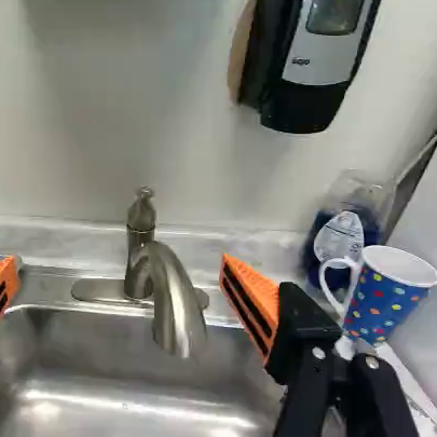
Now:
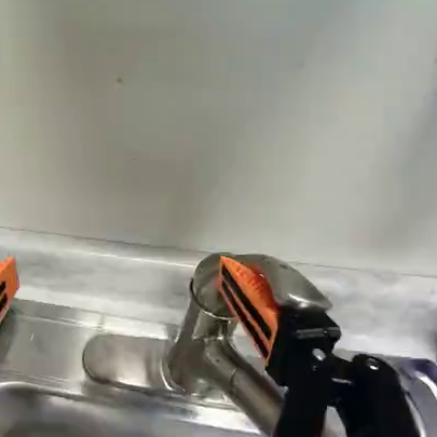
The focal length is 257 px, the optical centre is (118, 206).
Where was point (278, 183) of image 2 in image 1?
[176, 174]
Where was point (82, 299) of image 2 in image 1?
[70, 261]
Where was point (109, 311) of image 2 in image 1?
[88, 267]
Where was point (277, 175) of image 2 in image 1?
[174, 169]
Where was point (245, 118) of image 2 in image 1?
[151, 140]
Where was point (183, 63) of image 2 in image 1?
[119, 115]
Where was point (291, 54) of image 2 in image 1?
[165, 111]
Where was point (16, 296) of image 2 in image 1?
[25, 263]
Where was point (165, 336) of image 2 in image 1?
[125, 276]
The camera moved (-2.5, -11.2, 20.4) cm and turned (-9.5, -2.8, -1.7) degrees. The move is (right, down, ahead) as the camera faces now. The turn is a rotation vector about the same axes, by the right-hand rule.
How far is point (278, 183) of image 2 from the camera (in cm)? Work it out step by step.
Match in image 1: (176, 174)
Lens distortion: small
With the camera's turn undone = (176, 174) rotated by (9.5, 2.8, 1.7) degrees = (193, 131)
Disparity in x = 193 - 278 = -85 px
Pixels from centre = 193 - 118 = 75 px
Depth = (focal length · move right - pixels from centre · move ahead) / disparity = (257 · (-2.5) - 75 · 20.4) / (-85) = (-642.5 - 1530) / (-85) = -2172.5 / (-85) = 25.6 cm
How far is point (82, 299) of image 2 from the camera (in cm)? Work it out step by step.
Match in image 1: (70, 261)
Lens distortion: small
With the camera's turn undone = (70, 261) rotated by (9.5, 2.8, 1.7) degrees = (83, 216)
Disparity in y = 216 - 299 = -83 px
Pixels from centre = 216 - 206 = 10 px
Depth = (focal length · move down - pixels from centre · move ahead) / disparity = (257 · (-11.2) - 10 · 20.4) / (-83) = (-2878.4 - 204) / (-83) = -3082.4 / (-83) = 37.1 cm
